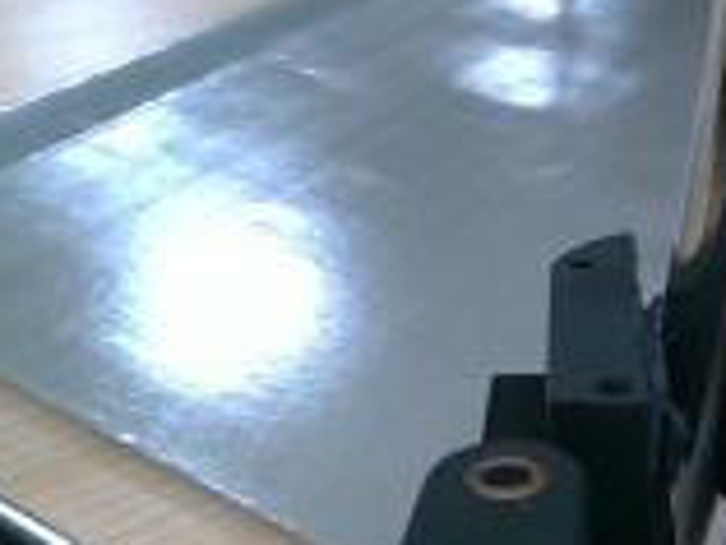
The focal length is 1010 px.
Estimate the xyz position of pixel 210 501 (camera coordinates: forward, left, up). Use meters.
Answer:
(0.214, 0.030, -0.047)

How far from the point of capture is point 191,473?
22.1 centimetres

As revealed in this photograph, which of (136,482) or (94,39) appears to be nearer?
(136,482)

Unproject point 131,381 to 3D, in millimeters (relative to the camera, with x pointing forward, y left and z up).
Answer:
(247, 51, -25)

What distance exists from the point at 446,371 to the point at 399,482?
37 millimetres

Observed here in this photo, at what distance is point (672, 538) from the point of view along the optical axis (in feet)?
0.301

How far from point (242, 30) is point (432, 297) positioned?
0.600 ft

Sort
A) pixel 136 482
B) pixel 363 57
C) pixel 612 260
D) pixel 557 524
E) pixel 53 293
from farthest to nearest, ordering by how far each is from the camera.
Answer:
pixel 363 57 → pixel 53 293 → pixel 136 482 → pixel 612 260 → pixel 557 524

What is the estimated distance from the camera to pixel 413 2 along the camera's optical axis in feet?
1.433

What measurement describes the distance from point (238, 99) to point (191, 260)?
0.098 meters

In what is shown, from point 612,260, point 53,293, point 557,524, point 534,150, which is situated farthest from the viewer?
point 534,150

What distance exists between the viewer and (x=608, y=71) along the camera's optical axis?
377 millimetres

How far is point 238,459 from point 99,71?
199mm

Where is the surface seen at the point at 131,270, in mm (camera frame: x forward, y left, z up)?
(284, 58, 0)

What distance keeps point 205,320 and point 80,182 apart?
8.3 cm

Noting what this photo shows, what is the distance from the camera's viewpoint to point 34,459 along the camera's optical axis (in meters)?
0.229

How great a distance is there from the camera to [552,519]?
2.67 inches

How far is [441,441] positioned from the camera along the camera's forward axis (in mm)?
223

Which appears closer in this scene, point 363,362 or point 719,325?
point 719,325

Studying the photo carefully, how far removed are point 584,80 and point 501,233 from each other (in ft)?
0.366

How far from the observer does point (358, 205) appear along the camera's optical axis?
1.000 ft

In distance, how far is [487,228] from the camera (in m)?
0.293

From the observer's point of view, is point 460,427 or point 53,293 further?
point 53,293
